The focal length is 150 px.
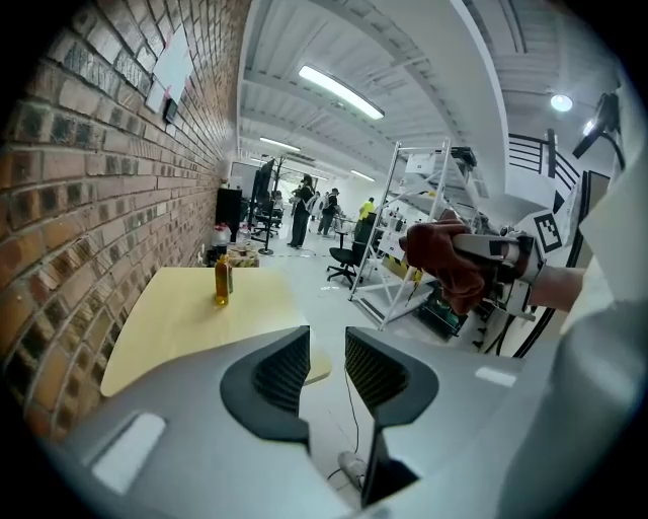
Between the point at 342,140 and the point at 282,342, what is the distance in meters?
4.656

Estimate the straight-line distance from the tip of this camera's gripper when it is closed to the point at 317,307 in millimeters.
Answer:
1725

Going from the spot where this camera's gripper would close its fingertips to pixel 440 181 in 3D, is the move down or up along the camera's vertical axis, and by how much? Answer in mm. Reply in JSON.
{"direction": "up", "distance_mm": 683}

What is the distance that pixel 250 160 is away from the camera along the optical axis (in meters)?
4.291

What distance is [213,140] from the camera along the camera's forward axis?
44.52 inches

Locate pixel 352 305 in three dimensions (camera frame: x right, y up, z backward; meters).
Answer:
(0.348, -0.670, -1.929)

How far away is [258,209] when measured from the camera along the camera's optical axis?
315.9 cm

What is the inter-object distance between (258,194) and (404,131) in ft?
10.308

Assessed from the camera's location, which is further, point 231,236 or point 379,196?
point 379,196

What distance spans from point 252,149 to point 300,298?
5.061m

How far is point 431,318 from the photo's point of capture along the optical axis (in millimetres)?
1763

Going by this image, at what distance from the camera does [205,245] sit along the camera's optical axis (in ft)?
5.173

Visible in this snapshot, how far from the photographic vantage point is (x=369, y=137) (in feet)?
9.130

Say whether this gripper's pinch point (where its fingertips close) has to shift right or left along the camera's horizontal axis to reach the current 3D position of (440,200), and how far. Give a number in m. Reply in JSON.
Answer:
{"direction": "right", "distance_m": 1.050}

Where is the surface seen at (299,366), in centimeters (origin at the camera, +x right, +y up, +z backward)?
(-1.9, -8.0, -9.4)

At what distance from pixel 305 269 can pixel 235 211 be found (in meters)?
1.583

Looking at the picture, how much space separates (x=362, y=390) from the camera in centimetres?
8.7

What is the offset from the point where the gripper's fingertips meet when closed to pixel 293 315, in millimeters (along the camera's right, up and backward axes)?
(-128, -168, -414)

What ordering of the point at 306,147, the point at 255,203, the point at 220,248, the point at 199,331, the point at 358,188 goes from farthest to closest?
the point at 358,188 → the point at 306,147 → the point at 255,203 → the point at 220,248 → the point at 199,331

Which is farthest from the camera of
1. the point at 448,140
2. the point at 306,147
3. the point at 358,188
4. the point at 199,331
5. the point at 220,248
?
the point at 358,188

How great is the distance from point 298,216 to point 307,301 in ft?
6.883

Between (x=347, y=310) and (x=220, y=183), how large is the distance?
289.8 cm

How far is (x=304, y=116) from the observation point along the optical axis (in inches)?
104.23

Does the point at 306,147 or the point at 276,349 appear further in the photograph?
the point at 306,147

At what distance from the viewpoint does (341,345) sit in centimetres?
129.2

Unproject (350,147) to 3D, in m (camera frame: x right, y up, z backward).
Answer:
(0.705, 3.086, -3.845)
